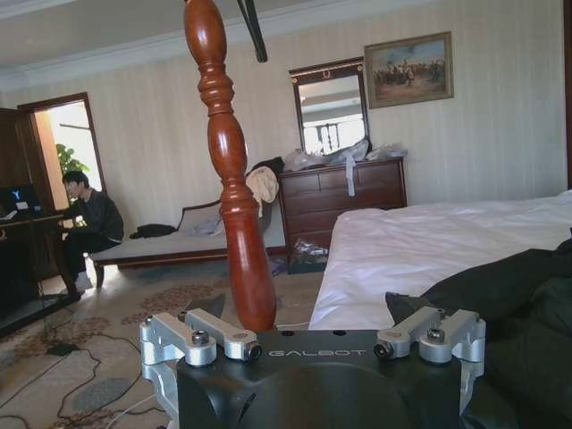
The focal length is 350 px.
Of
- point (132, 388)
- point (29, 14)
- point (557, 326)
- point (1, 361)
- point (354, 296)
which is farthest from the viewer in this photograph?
point (29, 14)

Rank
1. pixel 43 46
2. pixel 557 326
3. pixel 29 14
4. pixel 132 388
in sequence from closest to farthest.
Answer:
1. pixel 557 326
2. pixel 132 388
3. pixel 29 14
4. pixel 43 46

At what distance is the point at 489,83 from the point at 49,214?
422.3 centimetres

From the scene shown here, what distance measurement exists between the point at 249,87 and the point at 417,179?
2.022 metres

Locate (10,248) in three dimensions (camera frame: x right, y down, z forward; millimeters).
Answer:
(-2239, 233, 2809)

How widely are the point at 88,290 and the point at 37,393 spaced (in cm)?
191.8

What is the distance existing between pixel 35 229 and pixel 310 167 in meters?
2.411

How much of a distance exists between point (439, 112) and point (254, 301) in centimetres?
339.7

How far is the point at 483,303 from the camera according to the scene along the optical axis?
0.463 m

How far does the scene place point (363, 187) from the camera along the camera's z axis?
324.4 cm

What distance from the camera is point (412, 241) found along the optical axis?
1.081m

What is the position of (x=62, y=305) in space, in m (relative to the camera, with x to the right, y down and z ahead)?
(-1.957, 0.747, 3.022)

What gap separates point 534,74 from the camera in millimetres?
3314

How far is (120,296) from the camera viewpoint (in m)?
3.125

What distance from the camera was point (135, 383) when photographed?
165.9cm

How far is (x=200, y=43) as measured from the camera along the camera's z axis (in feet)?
2.308

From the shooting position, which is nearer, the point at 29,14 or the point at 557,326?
the point at 557,326

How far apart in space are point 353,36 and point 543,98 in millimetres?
1923

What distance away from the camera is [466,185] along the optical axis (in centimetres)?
356.5

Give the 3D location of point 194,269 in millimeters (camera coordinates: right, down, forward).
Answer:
(-1001, 539, 3767)

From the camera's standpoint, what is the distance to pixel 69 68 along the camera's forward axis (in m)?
4.075

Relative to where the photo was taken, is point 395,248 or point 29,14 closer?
point 395,248

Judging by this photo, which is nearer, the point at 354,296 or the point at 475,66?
the point at 354,296
